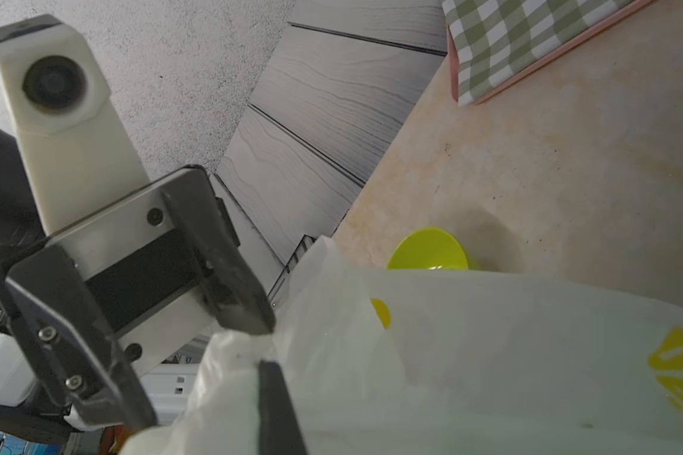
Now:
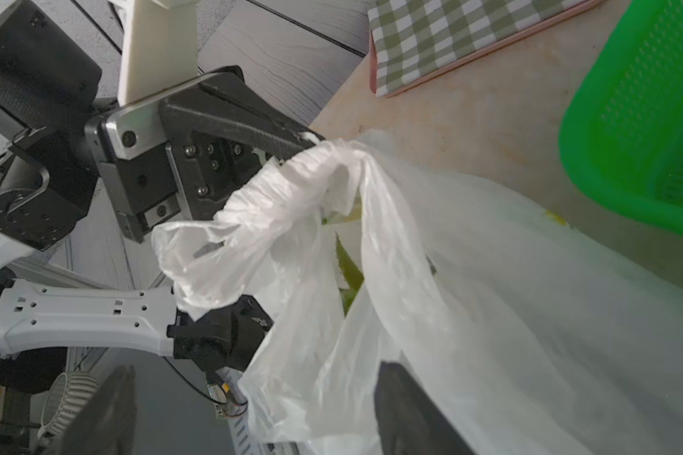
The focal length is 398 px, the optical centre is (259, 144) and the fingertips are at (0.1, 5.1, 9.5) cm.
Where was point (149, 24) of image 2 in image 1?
[48, 150]
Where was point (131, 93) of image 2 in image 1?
[53, 223]
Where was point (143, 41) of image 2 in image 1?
[47, 169]
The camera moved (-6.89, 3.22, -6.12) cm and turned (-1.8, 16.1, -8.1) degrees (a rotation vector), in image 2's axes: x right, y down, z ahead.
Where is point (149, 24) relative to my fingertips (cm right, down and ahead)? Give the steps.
Same point in image 1: (48, 150)
Lens distortion: small
With the camera's turn undone = (48, 150) rotated by (1.8, -16.1, 8.1) degrees = (-123, 92)
Shift in x = -123 − 149 = -272 px
Pixels from centre = -123 − 259 = -382 px
Depth = (focal length × move right − pixels from centre × move ahead) ÷ shift = (398 × (-6.89) − (-382) × (-6.12)) ÷ (-272) = (-2742.22 − 2337.84) ÷ (-272) = -5080.06 ÷ (-272) = 18.7 cm
Right of the camera ≈ -5.2 cm
Down from the camera ≈ -5.3 cm
Offset = (right, down, depth) − fingertips = (-5.2, -5.3, 18.7) − (0.1, 5.1, 9.5) = (-5.3, -10.4, 9.2) cm
Between the fingers? no
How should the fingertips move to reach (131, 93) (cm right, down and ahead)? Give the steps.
Same point in image 1: (53, 223)
Lens distortion: small
With the camera's turn undone = (53, 223) rotated by (1.8, -16.1, 8.1) degrees = (-128, 181)
Shift in x = -128 − 131 = -259 px
Pixels from centre = -128 − 259 = -387 px
Depth = (focal length × move right − pixels from centre × move ahead) ÷ shift = (398 × (-6.89) − (-387) × (-6.12)) ÷ (-259) = (-2742.22 − 2368.44) ÷ (-259) = -5110.66 ÷ (-259) = 19.7 cm
Right of the camera = (x − centre x) × depth ÷ focal length = (131 − 259) × 19.7 ÷ 398 = -6.3 cm
Down from the camera = (y − centre y) × depth ÷ focal length = (93 − 144) × 19.7 ÷ 398 = -2.5 cm
Offset = (right, down, depth) − fingertips = (-6.3, -2.5, 19.7) − (0.1, 5.1, 9.5) = (-6.4, -7.6, 10.2) cm
Between the fingers? no
